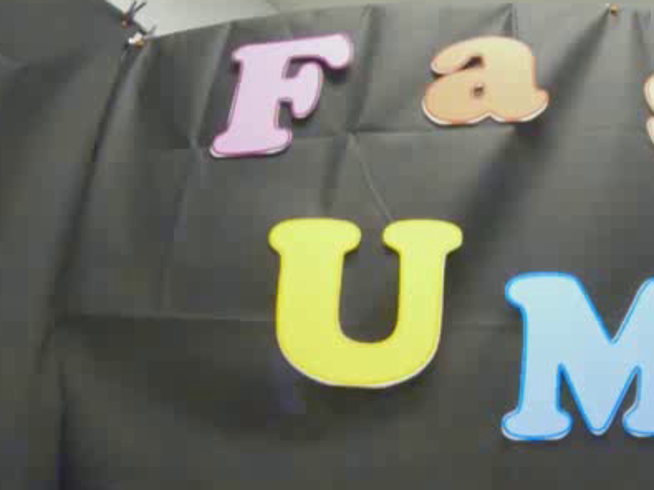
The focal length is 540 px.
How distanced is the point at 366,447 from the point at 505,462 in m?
0.251

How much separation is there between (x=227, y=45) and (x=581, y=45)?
84.5 centimetres

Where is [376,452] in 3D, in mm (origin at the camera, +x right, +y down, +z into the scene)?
(76, 417, 869)

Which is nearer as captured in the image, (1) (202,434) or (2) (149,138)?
(1) (202,434)

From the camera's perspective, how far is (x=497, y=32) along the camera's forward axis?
1.060 meters

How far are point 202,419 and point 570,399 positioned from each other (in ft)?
2.277

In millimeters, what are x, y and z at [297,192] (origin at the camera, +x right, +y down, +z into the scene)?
(-63, -120, 1064)

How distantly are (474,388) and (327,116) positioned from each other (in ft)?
2.281

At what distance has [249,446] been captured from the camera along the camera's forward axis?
93.2 cm

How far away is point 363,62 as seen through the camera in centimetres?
113.1

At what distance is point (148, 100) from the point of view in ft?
4.165

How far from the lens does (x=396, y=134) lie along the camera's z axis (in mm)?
1040

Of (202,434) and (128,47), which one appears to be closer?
(202,434)

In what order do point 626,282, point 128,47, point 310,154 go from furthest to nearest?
1. point 128,47
2. point 310,154
3. point 626,282

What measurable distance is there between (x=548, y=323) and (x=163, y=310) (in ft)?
2.484

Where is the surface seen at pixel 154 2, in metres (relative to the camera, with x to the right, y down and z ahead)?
(-0.733, -1.086, 1.814)

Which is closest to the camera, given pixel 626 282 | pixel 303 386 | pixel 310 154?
pixel 626 282

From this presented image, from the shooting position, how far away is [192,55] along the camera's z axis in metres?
1.290

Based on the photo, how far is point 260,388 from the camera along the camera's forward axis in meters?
0.958

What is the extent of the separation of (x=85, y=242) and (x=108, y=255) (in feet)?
0.298

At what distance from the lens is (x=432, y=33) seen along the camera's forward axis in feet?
3.648

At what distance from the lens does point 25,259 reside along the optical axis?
41.24 inches
